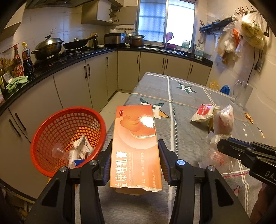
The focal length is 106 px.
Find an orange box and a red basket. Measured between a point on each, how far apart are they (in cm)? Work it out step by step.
Orange box: at (136, 148), depth: about 9.8 cm
Red basket: at (68, 139), depth: about 29.2 cm
Offset in the image plane: about 23.5 cm
Depth offset = 29.2 - 9.8 = 19.4 cm
Straight-line distance = sqrt(offset in the image plane^2 + depth offset^2) = sqrt(23.5^2 + 19.4^2) = 30.5 cm
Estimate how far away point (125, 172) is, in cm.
8.0
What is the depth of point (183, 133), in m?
0.233
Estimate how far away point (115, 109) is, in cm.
145.6
